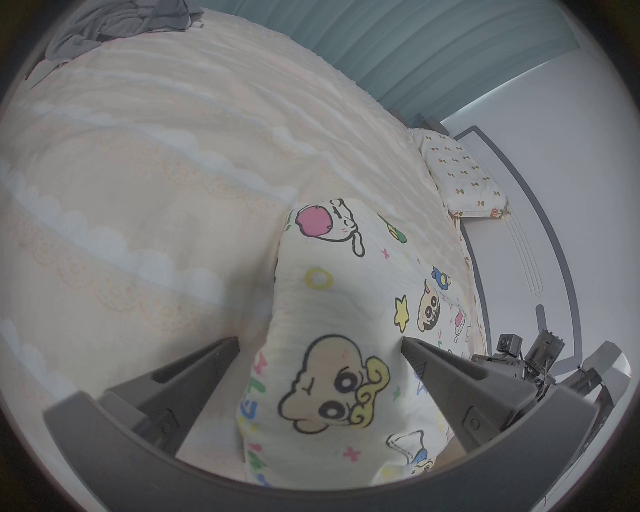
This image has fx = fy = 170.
[request] What depth would a depth sensor at the camera report for the spot at pixel (213, 182)?
[reply] About 95 millimetres from the camera.
[request] What's the depth of the spot at pixel (366, 143) in this frame?
[reply] 278 millimetres, roughly.
[request] Tell me if the spot at pixel (203, 242) is farther away than the spot at pixel (226, 114).
[reply] no
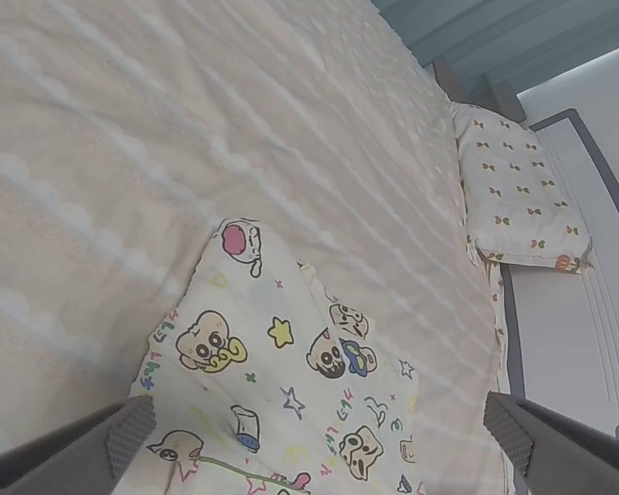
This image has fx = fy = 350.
[request] What depth would a depth sensor at the camera report for the spot at pixel (413, 289)?
[reply] About 559 millimetres from the camera.
[request] What's the depth of the spot at pixel (37, 24) in this frame?
[reply] 224 millimetres, roughly.
[request] Tell me if the spot at pixel (38, 97) is farther away than the spot at pixel (251, 160).
[reply] no
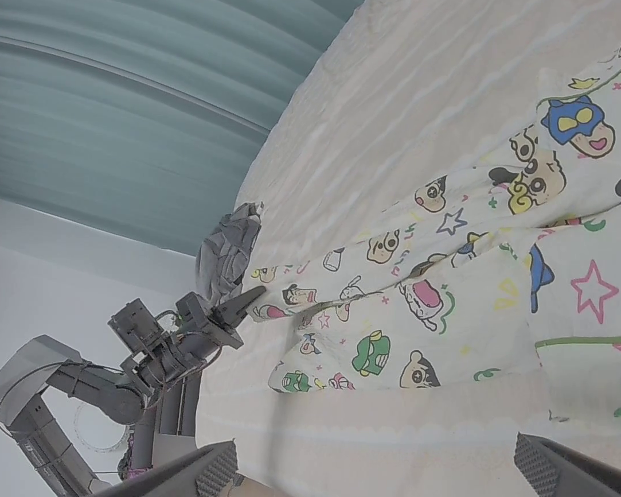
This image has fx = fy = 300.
[request] What depth would a depth sensor at the camera report for the spot at pixel (468, 468)?
[reply] About 146 millimetres from the camera.
[request] What's the depth of the spot at pixel (545, 66) in this frame?
[reply] 191 millimetres, roughly.
[request] Tell me if the spot at pixel (551, 238) is farther away than the spot at pixel (148, 163).
[reply] no
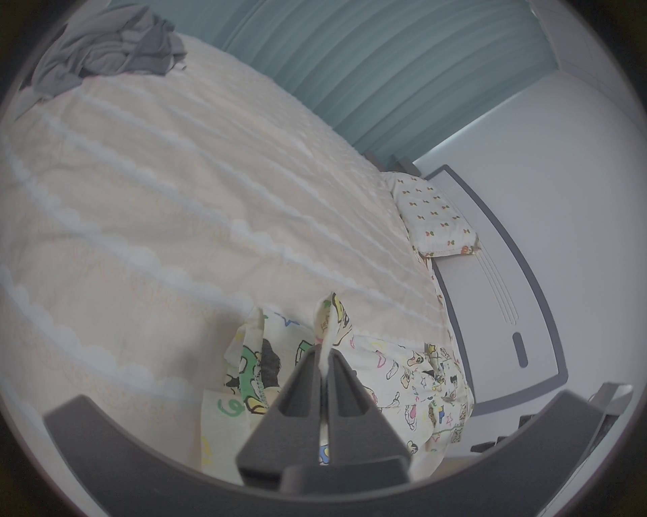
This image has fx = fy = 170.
[request] What depth would a depth sensor at the camera report for the spot at pixel (450, 127)?
[reply] About 1053 millimetres from the camera.
[request] What's the depth of the spot at pixel (203, 253) in this frame?
[reply] 133 millimetres, roughly.
[request] Tell me if the spot at pixel (449, 210) is farther away than the spot at pixel (405, 170).
[reply] no
